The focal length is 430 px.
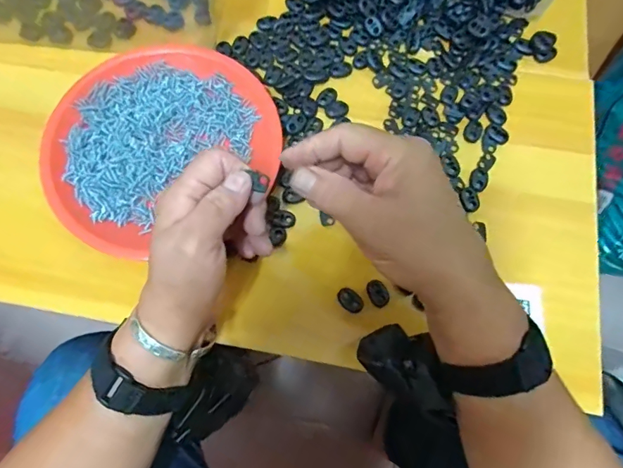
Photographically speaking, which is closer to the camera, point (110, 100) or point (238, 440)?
point (110, 100)

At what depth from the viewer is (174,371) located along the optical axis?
26.5 centimetres

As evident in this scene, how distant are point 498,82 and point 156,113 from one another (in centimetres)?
31.5

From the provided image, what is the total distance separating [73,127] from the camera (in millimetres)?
358

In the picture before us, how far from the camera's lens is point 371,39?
0.414m

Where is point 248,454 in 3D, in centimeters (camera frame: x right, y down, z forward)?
(-9.6, 33.1, 64.0)

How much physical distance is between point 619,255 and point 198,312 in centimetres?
83.8

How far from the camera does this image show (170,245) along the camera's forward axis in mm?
235

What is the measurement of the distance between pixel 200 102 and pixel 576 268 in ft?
1.151

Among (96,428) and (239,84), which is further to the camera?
(239,84)

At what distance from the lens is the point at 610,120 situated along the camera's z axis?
0.788 metres

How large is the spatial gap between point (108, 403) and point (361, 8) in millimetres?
396

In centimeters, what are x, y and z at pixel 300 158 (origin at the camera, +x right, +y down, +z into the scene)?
(-0.7, -4.5, 25.8)

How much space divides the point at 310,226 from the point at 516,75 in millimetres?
244

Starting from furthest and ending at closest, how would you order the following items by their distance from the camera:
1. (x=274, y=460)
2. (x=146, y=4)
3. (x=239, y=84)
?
(x=274, y=460)
(x=146, y=4)
(x=239, y=84)

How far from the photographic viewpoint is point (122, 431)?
261 mm

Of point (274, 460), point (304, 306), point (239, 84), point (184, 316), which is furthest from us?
point (274, 460)

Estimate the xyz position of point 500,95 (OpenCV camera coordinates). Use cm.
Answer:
(17.0, -12.5, 39.5)

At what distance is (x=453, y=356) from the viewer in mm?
249

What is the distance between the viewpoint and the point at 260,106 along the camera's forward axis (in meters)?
0.371

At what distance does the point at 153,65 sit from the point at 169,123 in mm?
57

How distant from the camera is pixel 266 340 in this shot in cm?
33.7

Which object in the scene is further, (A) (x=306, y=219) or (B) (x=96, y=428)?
(A) (x=306, y=219)
